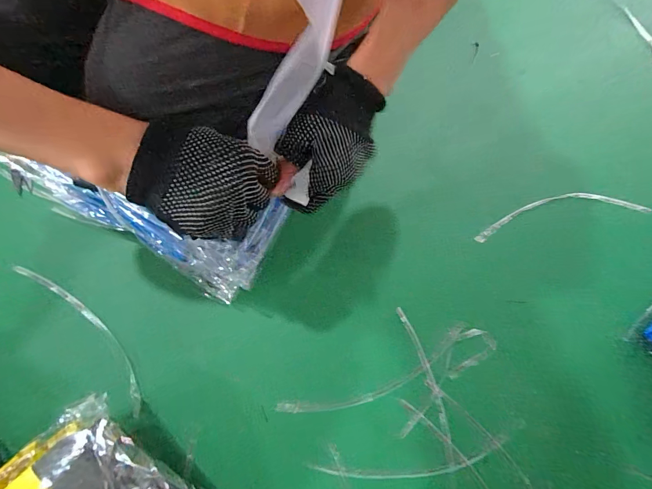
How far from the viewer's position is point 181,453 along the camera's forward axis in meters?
0.43

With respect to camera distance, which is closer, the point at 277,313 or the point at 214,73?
the point at 214,73

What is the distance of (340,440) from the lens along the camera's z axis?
1.422ft

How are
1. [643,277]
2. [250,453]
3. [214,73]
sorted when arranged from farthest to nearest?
1. [643,277]
2. [250,453]
3. [214,73]

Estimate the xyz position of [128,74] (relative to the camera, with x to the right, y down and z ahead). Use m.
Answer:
(-0.149, -0.128, 0.253)

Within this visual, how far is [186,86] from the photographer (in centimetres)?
26.6

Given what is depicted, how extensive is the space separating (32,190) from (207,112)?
418mm

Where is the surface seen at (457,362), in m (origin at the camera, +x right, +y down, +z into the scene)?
(0.180, 0.162, 0.460)

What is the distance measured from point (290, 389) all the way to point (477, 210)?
0.41 meters

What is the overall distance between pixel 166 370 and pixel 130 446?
0.10 meters

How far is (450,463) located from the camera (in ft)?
1.41

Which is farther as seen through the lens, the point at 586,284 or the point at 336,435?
the point at 586,284

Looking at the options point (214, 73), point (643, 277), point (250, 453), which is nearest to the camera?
point (214, 73)

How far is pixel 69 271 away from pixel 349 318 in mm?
407

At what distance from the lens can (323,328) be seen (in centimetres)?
47.9

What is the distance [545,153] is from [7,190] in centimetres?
88.7

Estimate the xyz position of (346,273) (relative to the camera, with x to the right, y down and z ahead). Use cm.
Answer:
(3.0, 4.3, 49.2)

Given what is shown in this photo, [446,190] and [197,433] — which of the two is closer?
[197,433]

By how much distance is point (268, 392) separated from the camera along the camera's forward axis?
0.45 metres

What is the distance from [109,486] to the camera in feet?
1.11

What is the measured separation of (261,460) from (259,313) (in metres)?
0.18

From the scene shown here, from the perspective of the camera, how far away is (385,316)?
1.549 feet

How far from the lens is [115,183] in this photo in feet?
0.76
